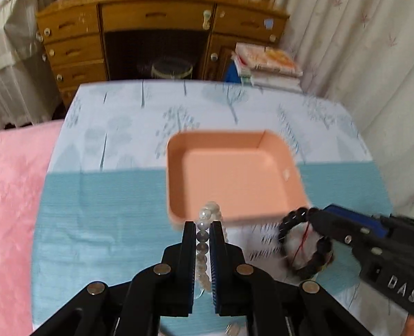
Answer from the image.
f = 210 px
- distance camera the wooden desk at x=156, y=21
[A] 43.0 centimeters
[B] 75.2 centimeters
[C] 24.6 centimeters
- [B] 75.2 centimeters
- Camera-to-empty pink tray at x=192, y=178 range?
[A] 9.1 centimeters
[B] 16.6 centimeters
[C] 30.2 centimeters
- [C] 30.2 centimeters
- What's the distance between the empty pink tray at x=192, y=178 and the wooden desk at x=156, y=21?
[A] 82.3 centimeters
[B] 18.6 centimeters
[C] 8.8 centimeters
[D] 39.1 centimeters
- [A] 82.3 centimeters
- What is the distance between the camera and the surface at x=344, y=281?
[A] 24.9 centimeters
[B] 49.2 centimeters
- [A] 24.9 centimeters
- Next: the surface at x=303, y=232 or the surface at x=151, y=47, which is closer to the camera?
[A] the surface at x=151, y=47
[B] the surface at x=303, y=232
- [B] the surface at x=303, y=232
